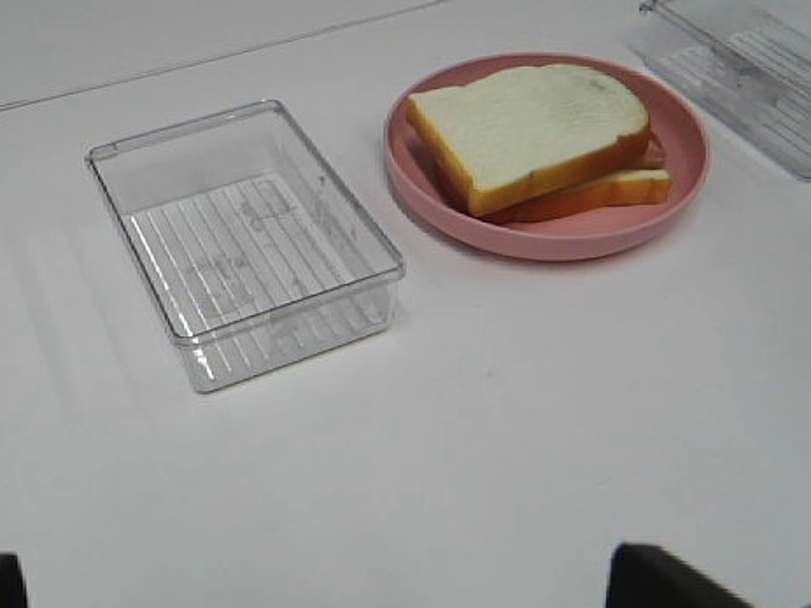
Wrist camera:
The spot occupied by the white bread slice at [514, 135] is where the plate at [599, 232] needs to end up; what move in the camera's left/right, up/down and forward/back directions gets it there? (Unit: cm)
left: 5.6 centimeters, up: 5.9 centimeters, back: 0.6 centimeters

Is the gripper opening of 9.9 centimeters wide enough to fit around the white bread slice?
no

